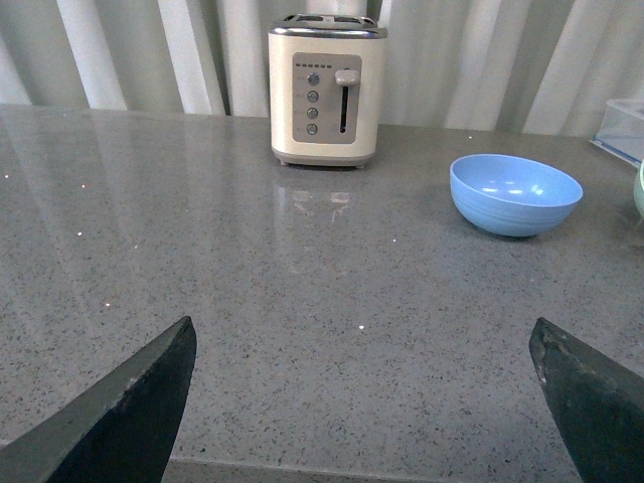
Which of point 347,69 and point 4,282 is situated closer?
point 4,282

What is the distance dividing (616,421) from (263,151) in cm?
60.7

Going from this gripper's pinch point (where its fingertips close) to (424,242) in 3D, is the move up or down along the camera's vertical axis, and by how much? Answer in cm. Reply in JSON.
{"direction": "up", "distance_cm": 2.7}

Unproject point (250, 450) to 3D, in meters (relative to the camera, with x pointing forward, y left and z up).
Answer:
(0.224, 0.040, -0.114)

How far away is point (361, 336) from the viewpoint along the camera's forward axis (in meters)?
0.300

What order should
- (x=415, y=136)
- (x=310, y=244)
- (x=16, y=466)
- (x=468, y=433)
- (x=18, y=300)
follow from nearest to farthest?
(x=16, y=466) < (x=468, y=433) < (x=18, y=300) < (x=310, y=244) < (x=415, y=136)

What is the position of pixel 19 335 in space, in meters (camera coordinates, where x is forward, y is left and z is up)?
(0.289, 0.220, -0.064)

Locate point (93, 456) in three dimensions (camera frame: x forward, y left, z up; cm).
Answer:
(6.2, 3.6, -3.3)

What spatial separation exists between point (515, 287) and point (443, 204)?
6.35 inches

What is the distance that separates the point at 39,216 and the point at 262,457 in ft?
1.249

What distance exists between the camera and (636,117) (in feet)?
2.162

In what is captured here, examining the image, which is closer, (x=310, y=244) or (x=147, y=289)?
(x=147, y=289)

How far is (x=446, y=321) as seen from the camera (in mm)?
318

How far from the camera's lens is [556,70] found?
71.2 cm

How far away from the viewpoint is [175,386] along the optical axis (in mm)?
87

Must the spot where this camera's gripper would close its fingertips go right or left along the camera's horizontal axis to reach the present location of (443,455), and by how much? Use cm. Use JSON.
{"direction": "right", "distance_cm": 6.0}

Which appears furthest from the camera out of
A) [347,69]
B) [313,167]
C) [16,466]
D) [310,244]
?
[313,167]

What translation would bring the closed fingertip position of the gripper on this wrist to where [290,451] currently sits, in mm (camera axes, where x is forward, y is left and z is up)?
(122, 27, -93)

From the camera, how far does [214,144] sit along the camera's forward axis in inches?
25.97

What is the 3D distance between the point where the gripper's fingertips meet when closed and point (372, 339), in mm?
204

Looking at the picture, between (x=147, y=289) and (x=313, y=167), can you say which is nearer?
(x=147, y=289)

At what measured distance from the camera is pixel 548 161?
2.130 feet

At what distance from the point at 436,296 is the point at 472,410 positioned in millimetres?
112

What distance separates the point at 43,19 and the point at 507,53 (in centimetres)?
85.4

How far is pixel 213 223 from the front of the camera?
43.6 cm

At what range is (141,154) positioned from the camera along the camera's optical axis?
0.609m

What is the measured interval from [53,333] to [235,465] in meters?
0.176
